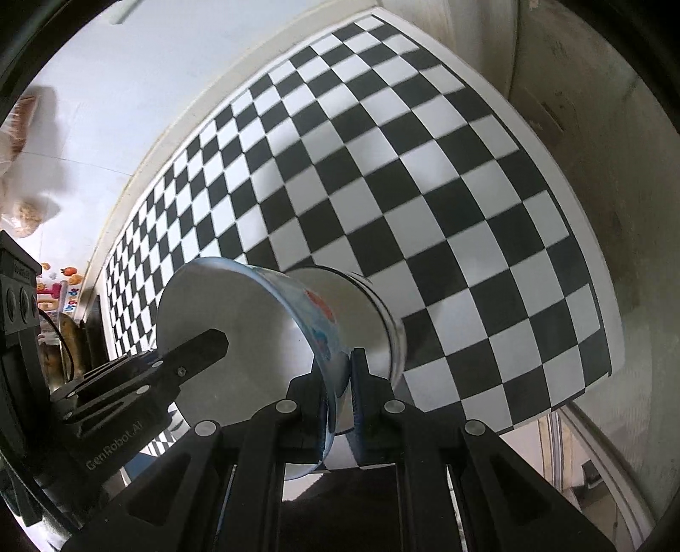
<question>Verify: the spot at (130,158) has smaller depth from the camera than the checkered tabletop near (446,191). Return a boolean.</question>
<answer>False</answer>
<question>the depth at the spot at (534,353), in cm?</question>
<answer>I'd estimate 17.1 centimetres.</answer>
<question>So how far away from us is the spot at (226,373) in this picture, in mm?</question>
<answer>160 millimetres from the camera.</answer>
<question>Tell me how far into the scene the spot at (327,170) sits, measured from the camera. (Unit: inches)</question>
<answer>Its depth is about 10.1 inches.</answer>
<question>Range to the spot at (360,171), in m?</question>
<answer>About 0.242 metres.</answer>
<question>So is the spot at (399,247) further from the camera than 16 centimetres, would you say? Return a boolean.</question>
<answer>True</answer>
